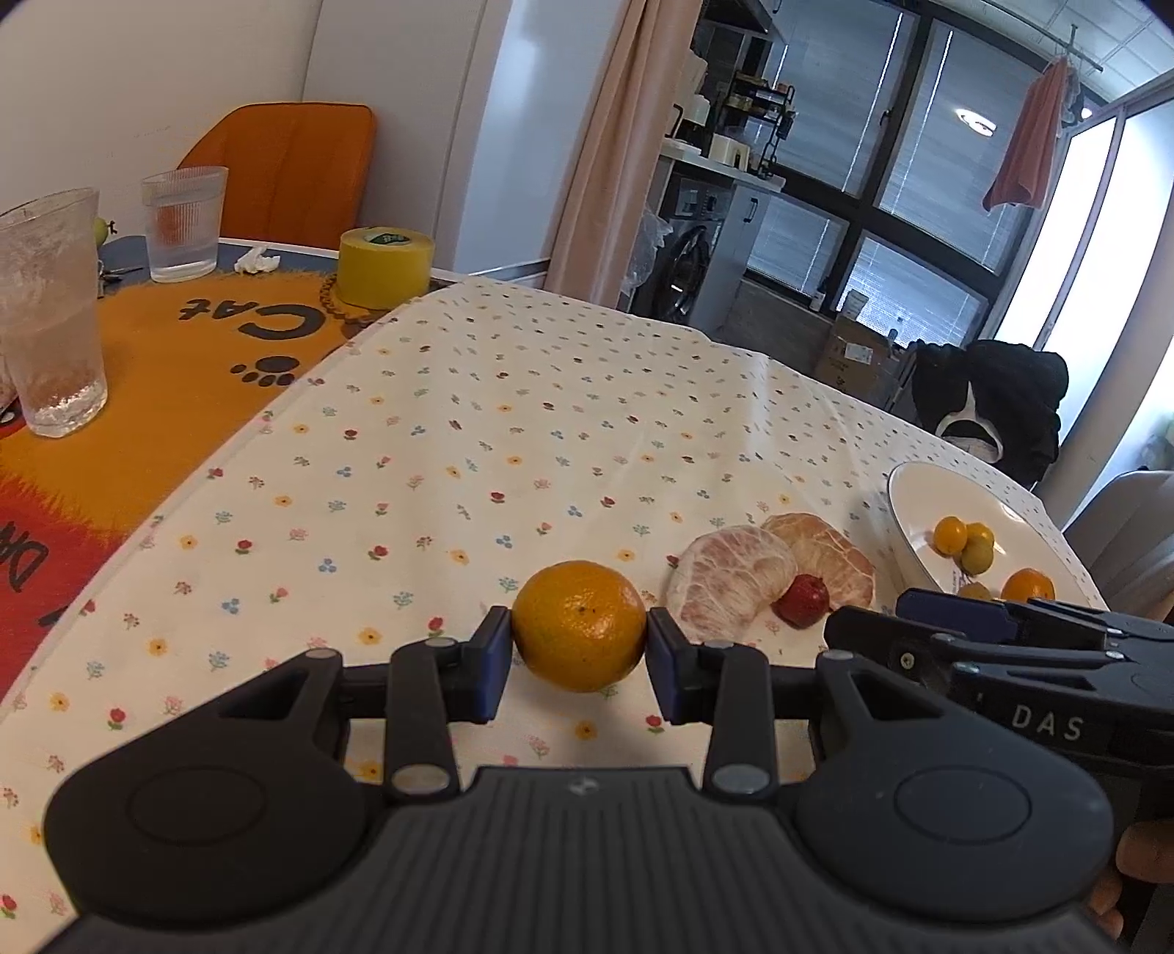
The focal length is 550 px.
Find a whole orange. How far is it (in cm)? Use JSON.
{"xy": [579, 624], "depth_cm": 13.8}
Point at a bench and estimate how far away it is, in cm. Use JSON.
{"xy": [513, 439], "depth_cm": 29.3}
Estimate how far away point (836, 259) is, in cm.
239.9
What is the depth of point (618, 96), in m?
0.933
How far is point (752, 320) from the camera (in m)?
2.683
